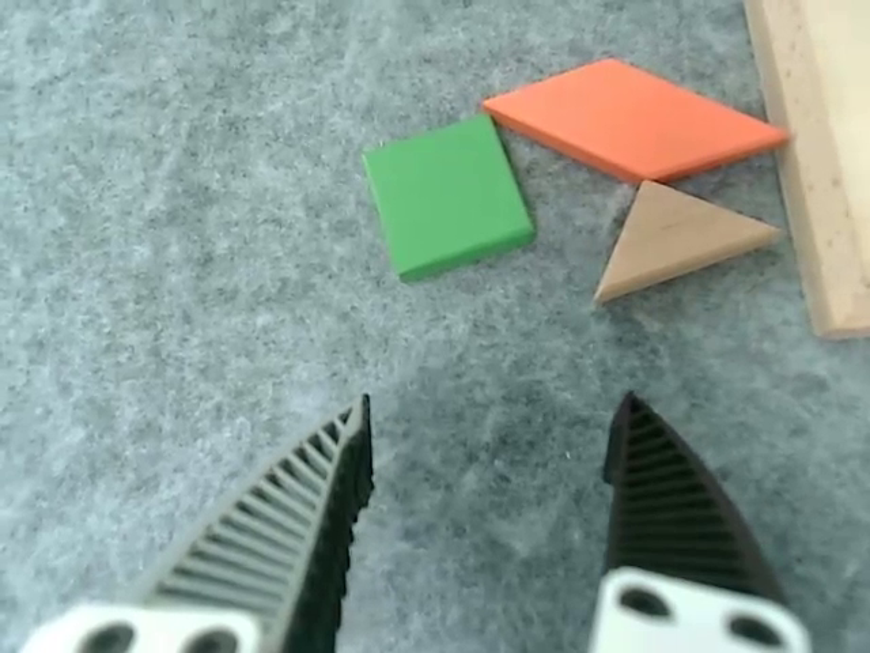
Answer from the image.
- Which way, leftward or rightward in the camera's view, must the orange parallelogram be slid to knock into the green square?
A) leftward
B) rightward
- A
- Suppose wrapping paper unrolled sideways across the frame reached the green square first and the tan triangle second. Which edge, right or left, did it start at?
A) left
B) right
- A
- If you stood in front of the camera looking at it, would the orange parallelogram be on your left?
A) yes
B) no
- A
